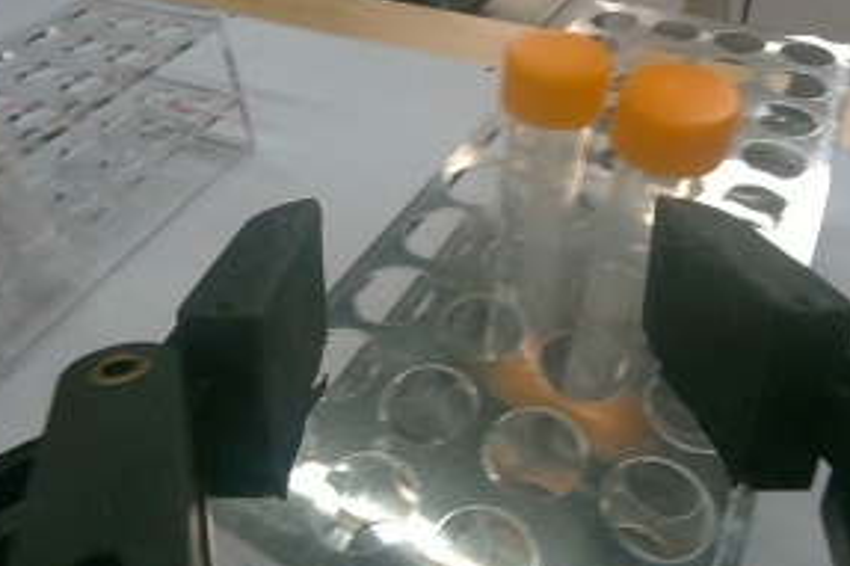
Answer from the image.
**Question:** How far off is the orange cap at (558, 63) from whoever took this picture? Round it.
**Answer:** 0.12 meters.

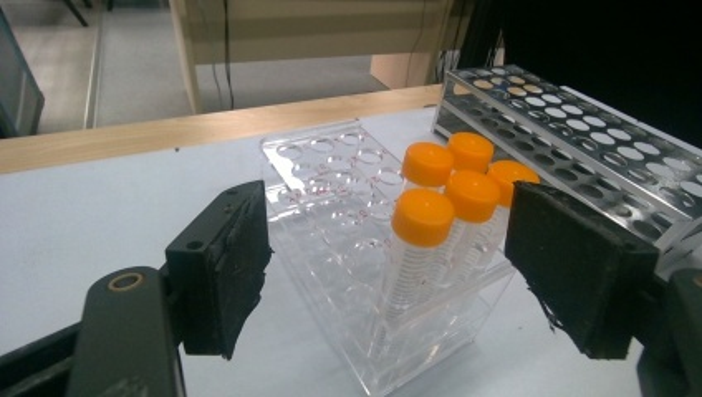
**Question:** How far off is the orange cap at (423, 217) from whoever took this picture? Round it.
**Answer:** 0.12 meters.

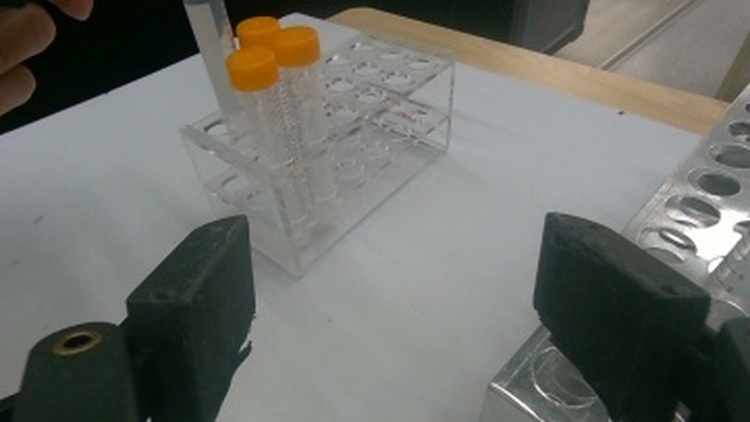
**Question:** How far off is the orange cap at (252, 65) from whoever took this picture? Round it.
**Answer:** 0.18 meters.

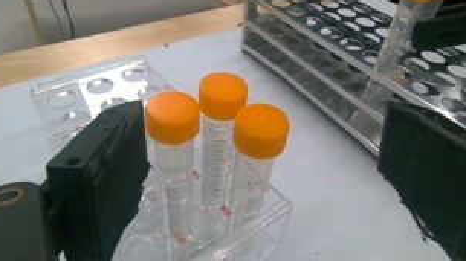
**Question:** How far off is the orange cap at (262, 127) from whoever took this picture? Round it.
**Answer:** 0.12 meters.

